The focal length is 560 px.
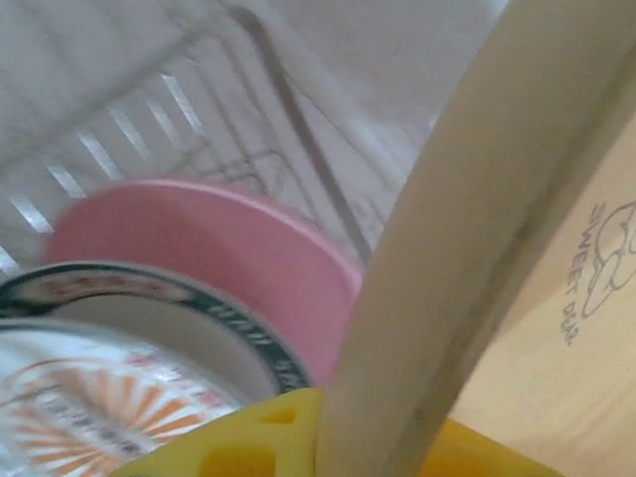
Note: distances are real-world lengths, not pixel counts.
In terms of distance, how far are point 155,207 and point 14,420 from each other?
0.412 ft

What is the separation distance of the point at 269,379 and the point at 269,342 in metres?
0.019

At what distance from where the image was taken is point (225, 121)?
49.1 cm

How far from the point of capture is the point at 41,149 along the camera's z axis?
13.80 inches

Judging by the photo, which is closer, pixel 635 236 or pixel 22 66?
pixel 635 236

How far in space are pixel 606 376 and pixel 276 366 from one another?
0.483 ft

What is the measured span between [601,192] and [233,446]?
0.082m

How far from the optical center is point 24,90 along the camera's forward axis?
34.6 centimetres

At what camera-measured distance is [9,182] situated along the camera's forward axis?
1.089 ft

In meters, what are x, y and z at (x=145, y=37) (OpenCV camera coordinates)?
(-0.131, -0.152, 0.427)

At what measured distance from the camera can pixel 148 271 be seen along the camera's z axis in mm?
234

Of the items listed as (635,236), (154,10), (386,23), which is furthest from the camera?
(386,23)

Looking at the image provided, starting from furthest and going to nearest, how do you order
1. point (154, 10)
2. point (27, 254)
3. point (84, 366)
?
point (154, 10) > point (27, 254) > point (84, 366)

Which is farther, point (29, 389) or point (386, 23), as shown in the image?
point (386, 23)

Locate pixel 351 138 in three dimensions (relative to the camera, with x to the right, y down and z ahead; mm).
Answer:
(40, -118, 658)

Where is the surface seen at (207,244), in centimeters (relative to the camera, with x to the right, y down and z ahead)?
(-5.1, 0.3, 25.8)

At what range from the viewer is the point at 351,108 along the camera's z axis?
1.985 ft

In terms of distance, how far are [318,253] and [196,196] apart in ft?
0.199

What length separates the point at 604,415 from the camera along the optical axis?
0.158 metres

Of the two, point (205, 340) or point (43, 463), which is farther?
point (43, 463)

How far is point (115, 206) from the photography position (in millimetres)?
260

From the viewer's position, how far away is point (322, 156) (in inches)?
24.26

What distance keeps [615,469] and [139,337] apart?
0.603 feet
